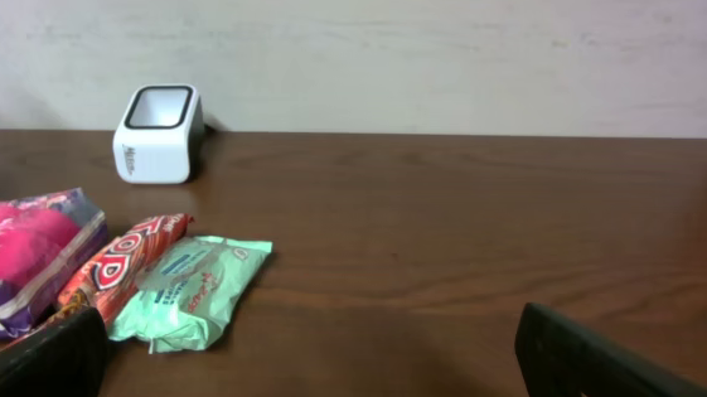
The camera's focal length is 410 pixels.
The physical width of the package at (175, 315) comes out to 66 mm.
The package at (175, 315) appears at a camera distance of 273 mm.
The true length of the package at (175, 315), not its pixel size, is 107 mm.
